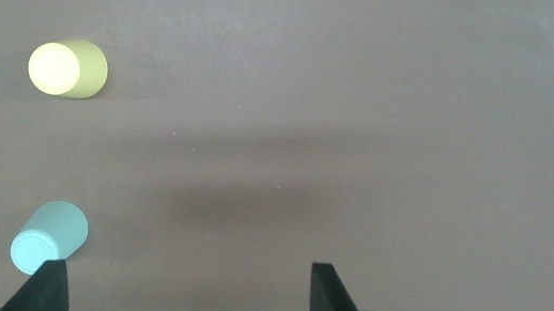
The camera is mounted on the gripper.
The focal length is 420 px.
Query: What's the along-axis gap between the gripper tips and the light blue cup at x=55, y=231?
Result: 31.4 centimeters
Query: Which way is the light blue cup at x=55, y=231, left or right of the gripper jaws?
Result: Left
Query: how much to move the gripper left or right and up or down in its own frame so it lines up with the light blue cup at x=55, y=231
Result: 18.2 centimeters left, then 10.7 centimeters down
